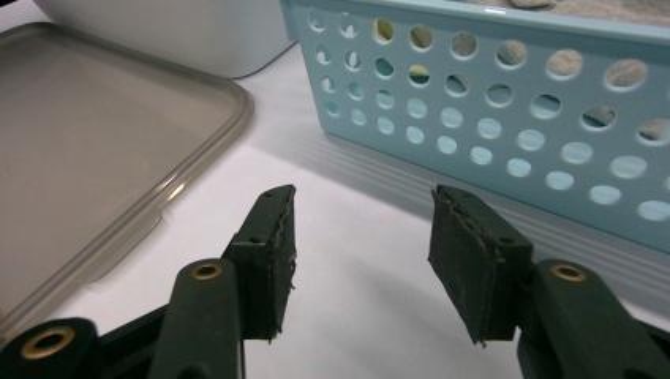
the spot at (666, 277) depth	4.9 inches
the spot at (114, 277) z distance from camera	6.0 inches
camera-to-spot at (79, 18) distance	11.7 inches
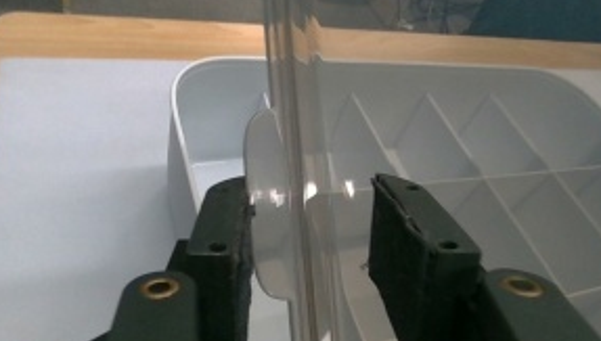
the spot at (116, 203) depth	10.2 inches
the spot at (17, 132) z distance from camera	10.6 inches
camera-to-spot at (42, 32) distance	14.1 inches
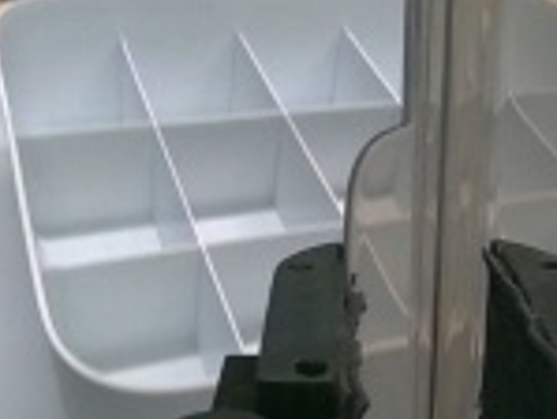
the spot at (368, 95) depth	17.3 inches
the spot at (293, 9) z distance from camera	17.5 inches
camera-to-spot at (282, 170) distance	15.6 inches
